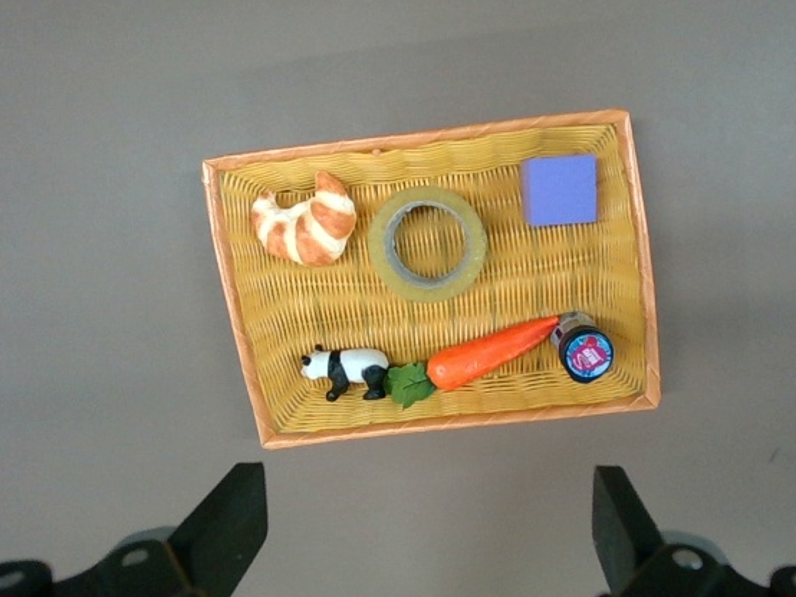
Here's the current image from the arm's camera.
Would choosing the block at 556,184 be an error if the request was for whichever of the block at 556,184 and the tape is further right in the image?

No

In Hebrew reading order, which of the block at 556,184 or the croissant would be read first?

The block

If this image were displayed normally, would the part of the tray at 592,268 show up on the right or left half?

Right

